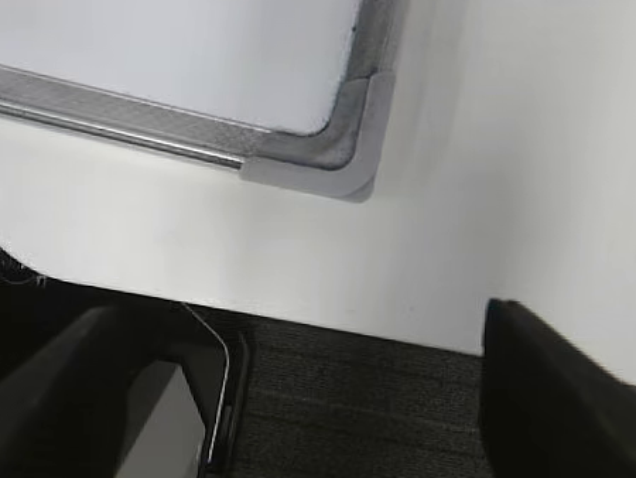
What's the camera depth reading for point (212, 321)? Tell me briefly.
Answer: 1071 millimeters from the camera.
Point (50, 150) is how far from the camera? Tell me briefly.
Answer: 255 millimeters from the camera.
distance from camera to point (143, 53)? Tell me briefly.
Answer: Point (143, 53) sits about 248 millimeters away.
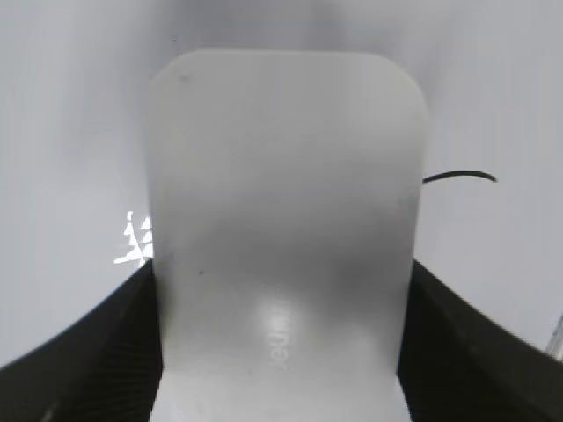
What's the camera depth reading for point (80, 284)? Tell me briefly.
Answer: 197 millimeters from the camera.
Point (353, 287) is how far from the camera? Tell me briefly.
Answer: 107 millimeters from the camera.
distance from camera to point (164, 120)? Tell me briefly.
Answer: Point (164, 120) sits about 96 millimeters away.
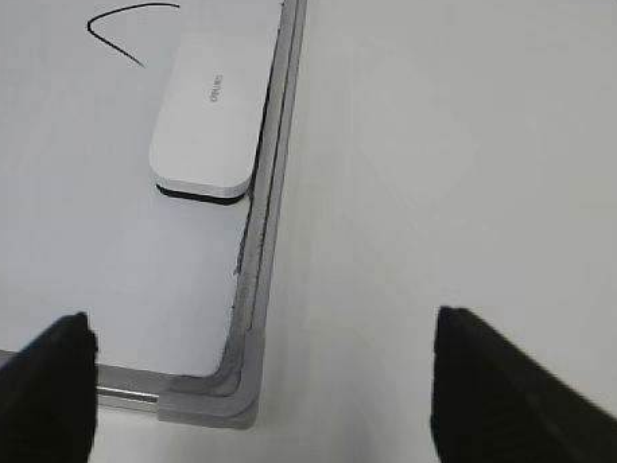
What's the camera depth reading for point (539, 132)? Tell me briefly.
Answer: 456 millimeters from the camera.
Point (8, 456) is how far from the camera? Tell me briefly.
Answer: 81 millimeters from the camera.
distance from camera to point (38, 400)? Tell me briefly.
Answer: Point (38, 400) sits about 90 millimeters away.
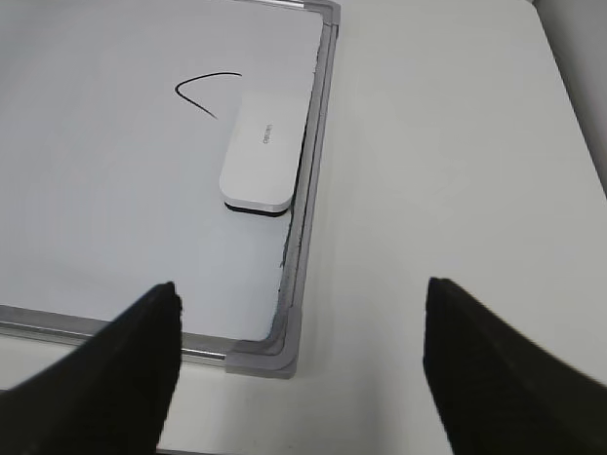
What's the camera depth reading for point (396, 404)? Tell me briefly.
Answer: 322 millimeters from the camera.
Point (511, 391) is how far from the camera? Tell me briefly.
Answer: 78 millimeters from the camera.
distance from camera to point (361, 389)? Tell me briefly.
Answer: Point (361, 389) sits about 326 millimeters away.
